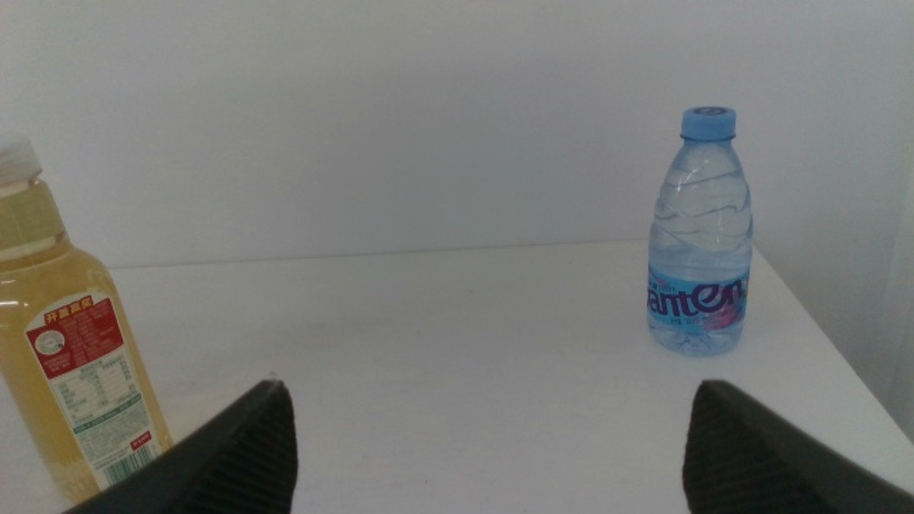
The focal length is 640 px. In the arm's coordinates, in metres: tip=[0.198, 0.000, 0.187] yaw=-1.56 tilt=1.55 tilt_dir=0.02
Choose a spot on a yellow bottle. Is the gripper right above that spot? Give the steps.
Yellow bottle: pixel (64, 356)
Spot straight below the gripper: below the picture
Offset right in the picture ≈ -0.199 m
Offset up in the picture ≈ 0.167 m
Picture right, in the arm's axes = (cos(yaw), sin(yaw)) = (cos(-1.56), sin(-1.56)) = (0.011, -1.000)
Picture up, in the arm's axes = (-sin(yaw), cos(yaw)) = (1.000, 0.011)
Move = offset right × picture right + offset up × picture up = -0.199 × (0.011, -1.000) + 0.167 × (1.000, 0.011) = (0.165, 0.201) m
New position = tip + move = (0.198, 0.000) + (0.165, 0.201) = (0.363, 0.201) m
Distance to move = √(0.165² + 0.201²) = 0.260 m
Lined up (within 0.02 m)? 0.260 ≥ 0.02, so no
